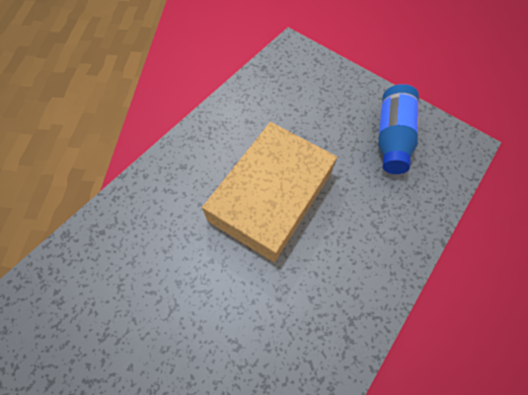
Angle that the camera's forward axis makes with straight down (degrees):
25
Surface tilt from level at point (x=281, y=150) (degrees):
0
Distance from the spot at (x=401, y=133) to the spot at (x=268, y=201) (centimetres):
17.2
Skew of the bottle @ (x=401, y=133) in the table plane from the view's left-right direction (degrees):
77
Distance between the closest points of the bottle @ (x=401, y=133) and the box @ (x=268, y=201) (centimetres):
5.6
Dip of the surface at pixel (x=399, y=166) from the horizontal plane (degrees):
90
